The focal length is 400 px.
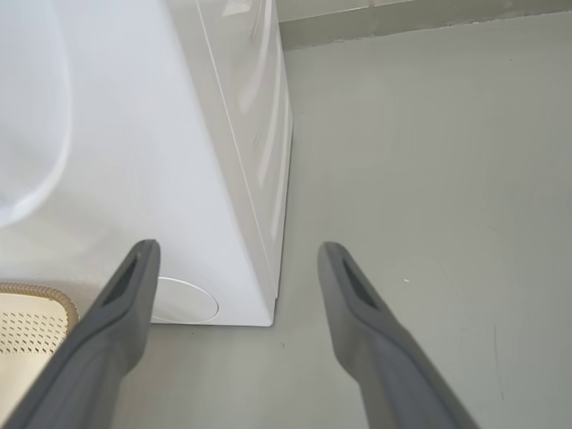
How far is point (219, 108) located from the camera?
290mm

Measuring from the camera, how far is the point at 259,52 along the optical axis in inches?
17.09

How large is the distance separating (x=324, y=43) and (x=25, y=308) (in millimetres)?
779

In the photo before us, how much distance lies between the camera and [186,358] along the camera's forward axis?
19.16 inches

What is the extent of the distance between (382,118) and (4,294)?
2.050 ft

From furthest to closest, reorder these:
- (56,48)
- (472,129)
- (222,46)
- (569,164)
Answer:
(472,129) → (569,164) → (222,46) → (56,48)

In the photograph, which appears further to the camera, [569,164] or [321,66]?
[321,66]

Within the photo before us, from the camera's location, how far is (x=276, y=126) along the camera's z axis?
539mm

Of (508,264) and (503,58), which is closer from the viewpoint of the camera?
(508,264)

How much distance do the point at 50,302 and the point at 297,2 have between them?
2.704ft

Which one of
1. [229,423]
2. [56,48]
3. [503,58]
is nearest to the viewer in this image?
[56,48]

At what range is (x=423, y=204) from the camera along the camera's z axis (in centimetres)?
58.5

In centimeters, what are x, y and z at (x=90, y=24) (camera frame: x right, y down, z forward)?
(-11.0, -10.8, 20.7)

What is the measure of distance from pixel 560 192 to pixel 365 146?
10.38 inches

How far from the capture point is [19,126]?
28.8 centimetres

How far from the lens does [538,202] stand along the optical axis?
558 millimetres

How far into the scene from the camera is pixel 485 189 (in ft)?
1.917

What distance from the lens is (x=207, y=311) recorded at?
47.2 centimetres

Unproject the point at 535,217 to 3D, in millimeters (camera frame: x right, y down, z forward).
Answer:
(310, 2, 545)

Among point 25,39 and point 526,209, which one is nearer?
point 25,39

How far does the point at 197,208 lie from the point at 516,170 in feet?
1.571

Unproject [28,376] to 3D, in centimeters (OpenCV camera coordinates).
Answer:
(-33.4, 21.3, 49.0)

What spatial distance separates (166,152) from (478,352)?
14.94 inches
